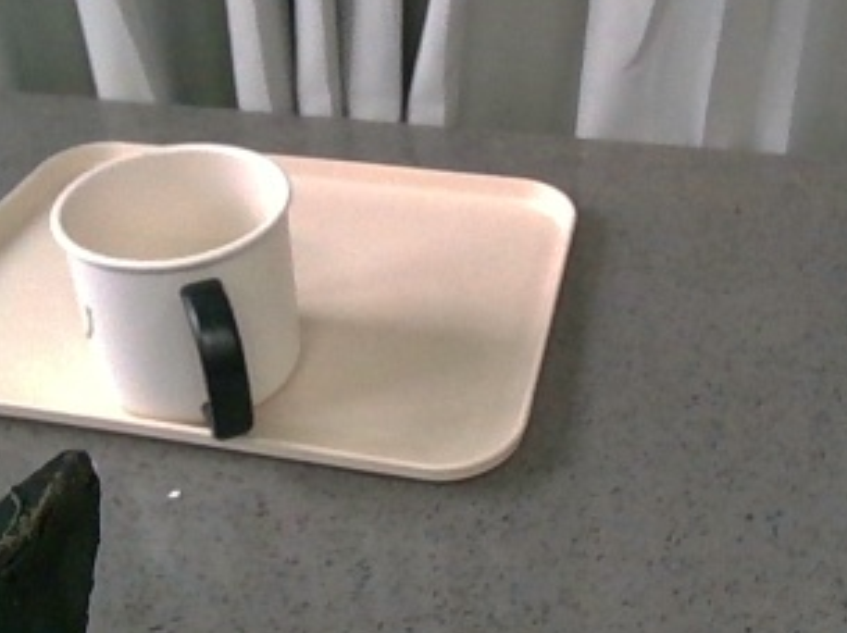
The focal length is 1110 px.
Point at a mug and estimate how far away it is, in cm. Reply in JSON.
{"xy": [173, 234], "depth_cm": 49.4}
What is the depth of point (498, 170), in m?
0.647
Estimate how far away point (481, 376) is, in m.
0.484
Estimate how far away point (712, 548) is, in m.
0.402
